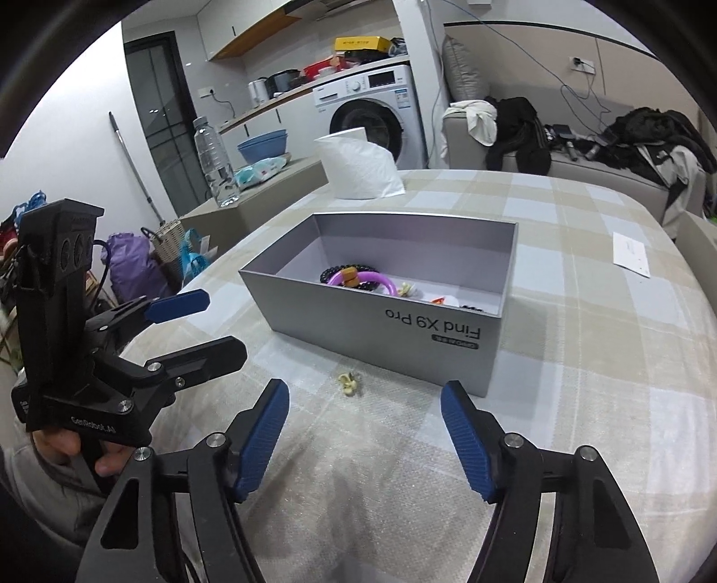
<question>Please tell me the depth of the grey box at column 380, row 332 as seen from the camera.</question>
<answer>About 15.2 cm</answer>
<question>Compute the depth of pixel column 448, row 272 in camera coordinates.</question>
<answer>About 21.7 cm</answer>
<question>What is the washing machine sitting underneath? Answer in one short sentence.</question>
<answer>It is under a countertop.</answer>
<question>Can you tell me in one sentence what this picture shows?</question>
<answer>Robotic grippers with blue-padded fingers are around a checked-cloth table holding an open box of small accessories, with a kitchen area and a cluttered sofa in the background.</answer>
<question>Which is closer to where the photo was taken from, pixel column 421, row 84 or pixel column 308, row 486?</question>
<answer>Pixel column 308, row 486</answer>
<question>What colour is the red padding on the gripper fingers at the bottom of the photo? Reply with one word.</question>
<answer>Blue</answer>
